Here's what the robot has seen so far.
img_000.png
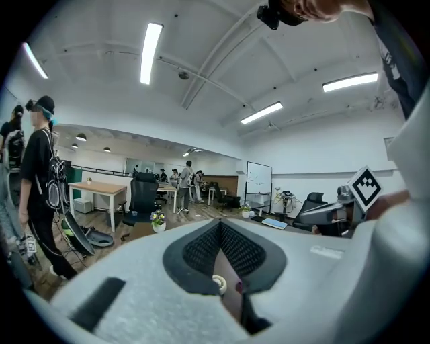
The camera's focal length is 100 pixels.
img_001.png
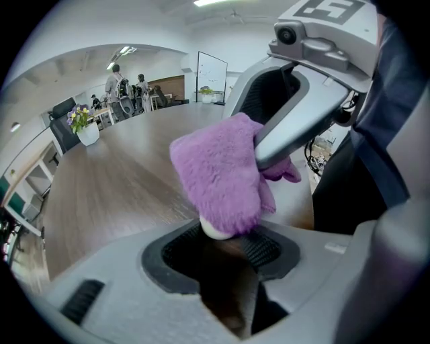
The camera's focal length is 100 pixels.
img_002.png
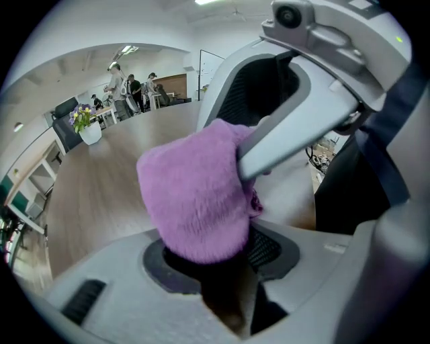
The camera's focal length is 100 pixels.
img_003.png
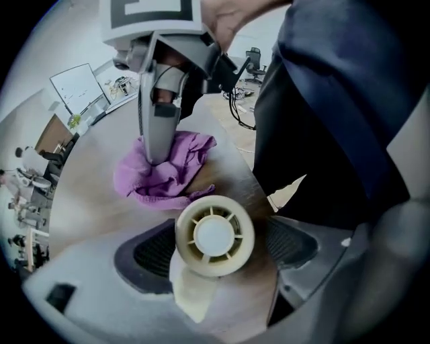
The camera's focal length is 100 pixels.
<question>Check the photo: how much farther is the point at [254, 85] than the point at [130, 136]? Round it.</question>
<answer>1.9 m.</answer>
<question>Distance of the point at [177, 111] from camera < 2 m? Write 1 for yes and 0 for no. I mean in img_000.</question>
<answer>0</answer>
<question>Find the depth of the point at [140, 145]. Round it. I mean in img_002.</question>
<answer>0.2 m.</answer>
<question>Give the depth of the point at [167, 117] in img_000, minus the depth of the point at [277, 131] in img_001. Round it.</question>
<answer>2.7 m.</answer>
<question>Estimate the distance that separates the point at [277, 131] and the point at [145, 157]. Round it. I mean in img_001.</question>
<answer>0.2 m.</answer>
